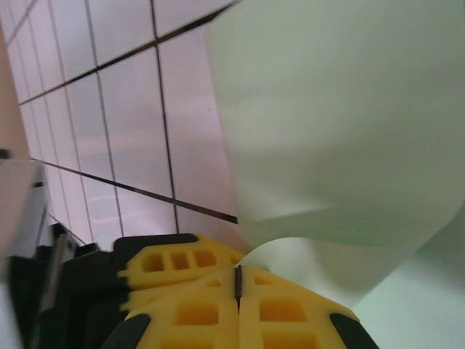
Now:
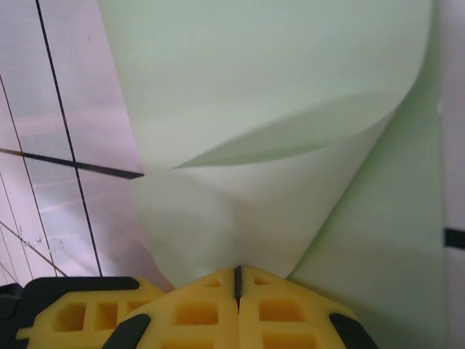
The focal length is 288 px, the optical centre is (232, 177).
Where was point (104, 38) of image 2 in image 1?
[226, 111]
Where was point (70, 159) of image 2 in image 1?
[170, 196]
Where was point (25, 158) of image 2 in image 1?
[116, 187]
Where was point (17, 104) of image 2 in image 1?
[118, 143]
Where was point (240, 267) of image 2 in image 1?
on the gripper
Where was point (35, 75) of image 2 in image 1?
[145, 125]
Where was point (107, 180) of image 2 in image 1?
[209, 220]
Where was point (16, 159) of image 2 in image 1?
[106, 186]
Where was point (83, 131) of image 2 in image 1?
[189, 177]
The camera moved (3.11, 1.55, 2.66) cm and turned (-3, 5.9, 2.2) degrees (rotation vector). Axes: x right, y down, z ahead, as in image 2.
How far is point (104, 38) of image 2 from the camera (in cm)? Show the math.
Match in image 1: (226, 111)
Lens distortion: small
Without the rotation = (226, 111) rotated by (3, -5.9, -2.2) degrees = (193, 95)
Parallax in x = 193 - 104 = 89 px
Pixels from centre = 193 - 232 = -39 px
Depth = (focal length * move right - pixels from centre * move ahead) / parallax = (288 * 3.11 - (-39) * 2.66) / 89 = (895.68 - (-103.74)) / 89 = 999.42 / 89 = 11.2 cm
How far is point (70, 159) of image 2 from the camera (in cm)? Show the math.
Match in image 1: (170, 196)
Lens distortion: small
Without the rotation = (170, 196) rotated by (3, -5.9, -2.2) degrees = (139, 184)
Parallax in x = 139 - 70 = 69 px
Pixels from centre = 139 - 232 = -93 px
Depth = (focal length * move right - pixels from centre * move ahead) / parallax = (288 * 3.11 - (-93) * 2.66) / 69 = (895.68 - (-247.38)) / 69 = 1143.06 / 69 = 16.6 cm
